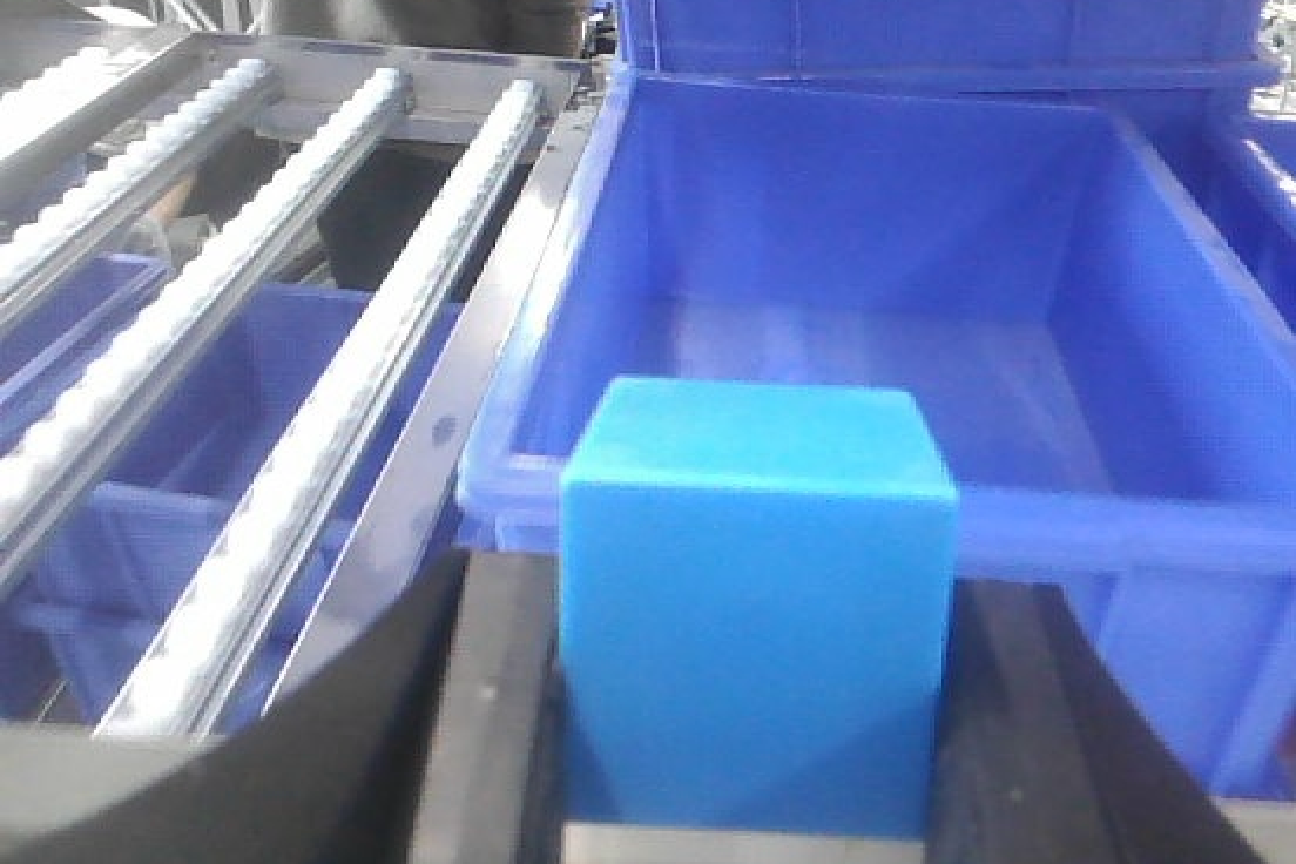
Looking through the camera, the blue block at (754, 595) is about 10 cm away.
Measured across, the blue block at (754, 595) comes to 3 cm.
